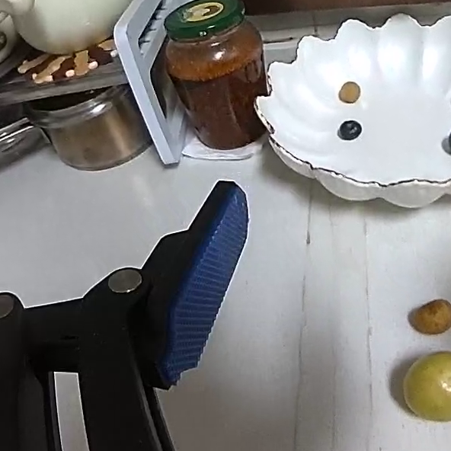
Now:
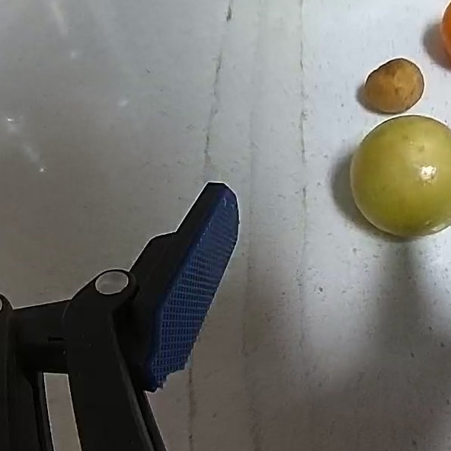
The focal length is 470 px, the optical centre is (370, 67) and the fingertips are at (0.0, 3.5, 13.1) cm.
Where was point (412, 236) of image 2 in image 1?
[440, 421]
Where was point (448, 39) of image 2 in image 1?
out of view
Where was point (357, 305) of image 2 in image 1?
out of view
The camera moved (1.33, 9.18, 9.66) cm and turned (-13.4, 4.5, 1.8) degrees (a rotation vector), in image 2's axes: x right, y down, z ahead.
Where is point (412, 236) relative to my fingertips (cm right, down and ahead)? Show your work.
Match in image 1: (440, 421)
Lens distortion: too large to triangulate
Depth by eye ≈ 17.3 cm
Right of the camera ≈ 1.6 cm
Down from the camera ≈ 6.5 cm
Offset = (right, down, depth) - fingertips = (1.6, 6.5, 17.3) - (0.0, 3.5, 13.1) = (1.6, 3.0, 4.2) cm
Between the fingers? no
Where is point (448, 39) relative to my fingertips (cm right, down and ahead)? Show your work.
Match in image 1: out of view, so can't triangulate
Depth by eye ≈ 24.0 cm
Right of the camera = (x - centre x) × depth / focal length = (448 - 370) × 24.0 / 470 = 4.0 cm
Down from the camera = (y - centre y) × depth / focal length = (39 - 67) × 24.0 / 470 = -1.4 cm
Offset = (right, down, depth) - fingertips = (4.0, -1.4, 24.0) - (0.0, 3.5, 13.1) = (4.0, -4.9, 10.9) cm
Between the fingers? no
